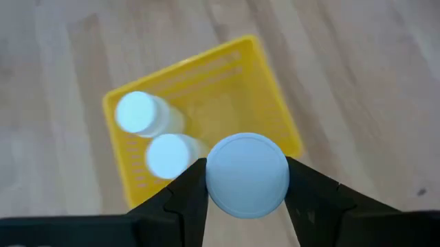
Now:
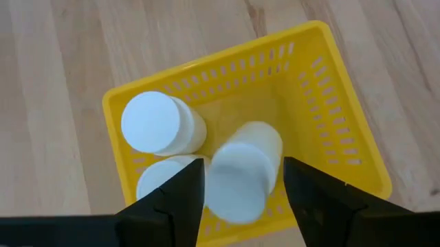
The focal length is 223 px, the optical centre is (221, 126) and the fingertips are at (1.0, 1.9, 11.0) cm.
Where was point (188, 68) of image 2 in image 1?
[161, 73]
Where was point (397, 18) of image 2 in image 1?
[327, 30]
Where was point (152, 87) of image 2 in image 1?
[136, 89]
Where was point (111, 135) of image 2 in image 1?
[110, 124]
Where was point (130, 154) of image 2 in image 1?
[124, 137]
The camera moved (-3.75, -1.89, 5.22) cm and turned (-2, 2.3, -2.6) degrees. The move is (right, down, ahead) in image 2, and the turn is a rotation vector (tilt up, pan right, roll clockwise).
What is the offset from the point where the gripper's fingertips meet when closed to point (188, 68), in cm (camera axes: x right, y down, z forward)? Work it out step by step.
Match in image 1: (161, 73)
Lens distortion: small
Corrected for the turn = (161, 73) rotated by (2, -2.3, 2.6) degrees = (153, 61)
Shift in x = 153 − 188 = -35 px
Pixels from centre = 153 − 221 = -68 px
Depth = (focal length × move right − pixels from centre × move ahead) ÷ shift = (223 × (-3.75) − (-68) × 5.22) ÷ (-35) = (-836.25 − (-354.96)) ÷ (-35) = -481.29 ÷ (-35) = 13.8 cm
Right of the camera = (x − centre x) × depth ÷ focal length = (188 − 221) × 13.8 ÷ 223 = -2.0 cm
Down from the camera = (y − centre y) × depth ÷ focal length = (68 − 126) × 13.8 ÷ 223 = -3.6 cm
From the fingertips = (right, down, depth) − fingertips = (-2.0, -3.6, 13.8) − (1.0, 1.9, 11.0) = (-3.0, -5.5, 2.8) cm
Is that point where the fingertips would close? no
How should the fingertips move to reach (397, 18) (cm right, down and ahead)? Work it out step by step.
Match in image 1: (327, 30)
Lens distortion: small
Corrected for the turn = (327, 30) rotated by (2, -2.3, 2.6) degrees = (322, 27)
Shift in x = 322 − 397 = -75 px
Pixels from centre = 322 − 221 = 101 px
Depth = (focal length × move right − pixels from centre × move ahead) ÷ shift = (223 × (-3.75) − 101 × 5.22) ÷ (-75) = (-836.25 − 527.22) ÷ (-75) = -1363.47 ÷ (-75) = 18.2 cm
Right of the camera ≈ 14.6 cm
Down from the camera ≈ -8.9 cm
From the fingertips = (right, down, depth) − fingertips = (14.6, -8.9, 18.2) − (1.0, 1.9, 11.0) = (13.6, -10.8, 7.2) cm
Is that point where the fingertips would close? no
